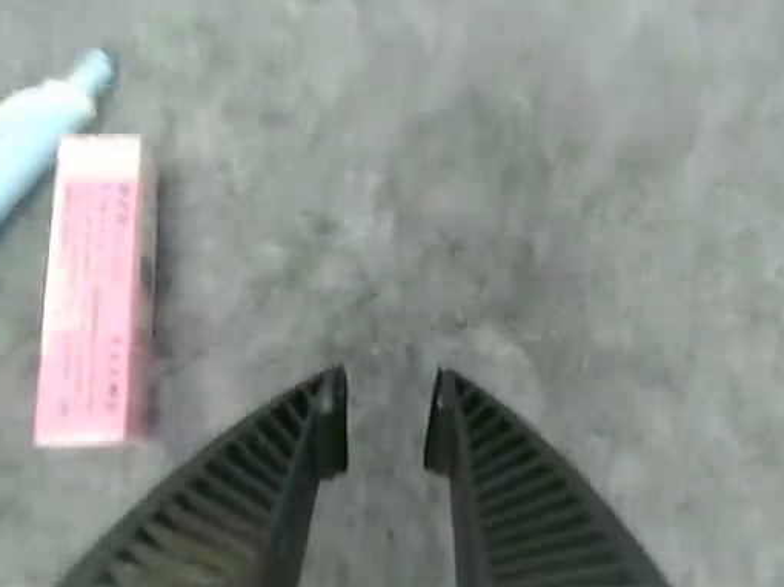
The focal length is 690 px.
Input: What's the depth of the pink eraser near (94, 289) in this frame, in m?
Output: approximately 0.129 metres
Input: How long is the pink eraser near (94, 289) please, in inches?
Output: approximately 2.3 inches
